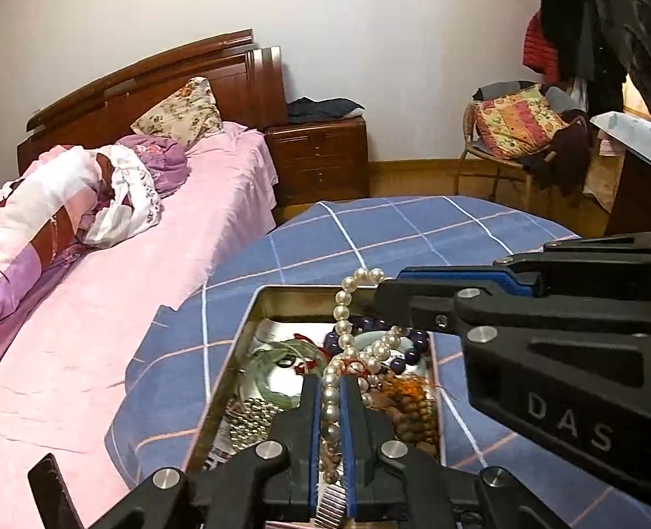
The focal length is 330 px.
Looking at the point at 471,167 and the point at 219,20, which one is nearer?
the point at 219,20

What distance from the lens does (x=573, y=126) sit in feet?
3.429

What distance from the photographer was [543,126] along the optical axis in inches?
45.82

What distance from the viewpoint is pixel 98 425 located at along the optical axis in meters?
0.367

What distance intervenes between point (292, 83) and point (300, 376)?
6.541ft

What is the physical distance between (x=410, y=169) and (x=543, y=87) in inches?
43.87

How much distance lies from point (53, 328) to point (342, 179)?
1.559 meters

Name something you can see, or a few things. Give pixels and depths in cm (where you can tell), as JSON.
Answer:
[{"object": "dark purple bead bracelet", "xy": [404, 352]}, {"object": "shallow metal tin", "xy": [237, 358], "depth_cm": 24.2}, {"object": "white pearl necklace", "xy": [342, 314]}, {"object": "nightstand", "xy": [317, 156], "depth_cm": 173.0}]

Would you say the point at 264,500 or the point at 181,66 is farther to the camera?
the point at 181,66

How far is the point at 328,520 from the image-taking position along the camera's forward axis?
15.3cm

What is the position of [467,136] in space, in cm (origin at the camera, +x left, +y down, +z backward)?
(-67.5, -63.1, -142.3)

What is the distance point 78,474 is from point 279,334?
371 mm

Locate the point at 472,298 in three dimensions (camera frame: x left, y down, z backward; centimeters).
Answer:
(-4.2, 0.9, -8.9)

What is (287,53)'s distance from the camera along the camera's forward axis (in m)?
1.718

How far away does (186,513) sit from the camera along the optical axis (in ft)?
0.184

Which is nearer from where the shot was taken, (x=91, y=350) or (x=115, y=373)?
(x=115, y=373)

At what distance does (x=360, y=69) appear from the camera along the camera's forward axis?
181.4 centimetres

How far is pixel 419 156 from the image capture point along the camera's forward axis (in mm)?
2172
